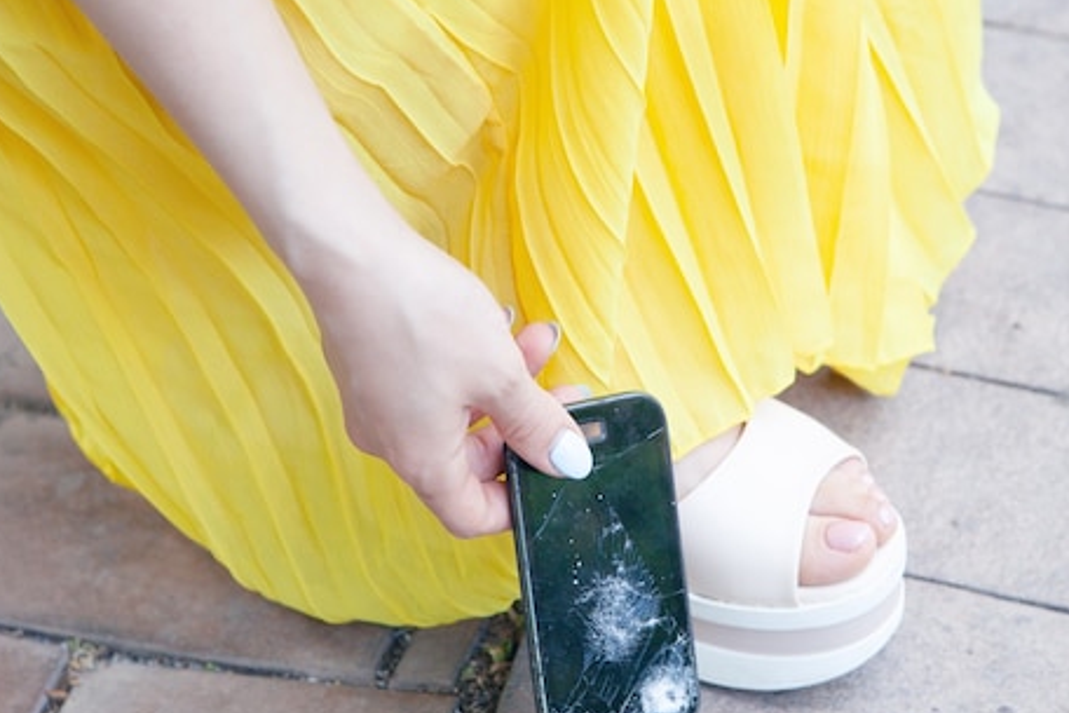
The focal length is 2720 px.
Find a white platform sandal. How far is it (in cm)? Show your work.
Location: (770, 564)
Endpoints: (756, 409), (798, 686)
Size in the image = sqrt((798 - 756)**2 + (686 - 409)**2) = 280 px
True size ~ 11.5 cm
Distance = focal length * true size / size in the image = 2720 * 11.5 / 280 = 111.7 cm
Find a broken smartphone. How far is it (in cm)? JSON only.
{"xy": [606, 582], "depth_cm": 106.6}
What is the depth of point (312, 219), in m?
0.932
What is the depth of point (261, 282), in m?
1.043
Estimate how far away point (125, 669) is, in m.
1.163
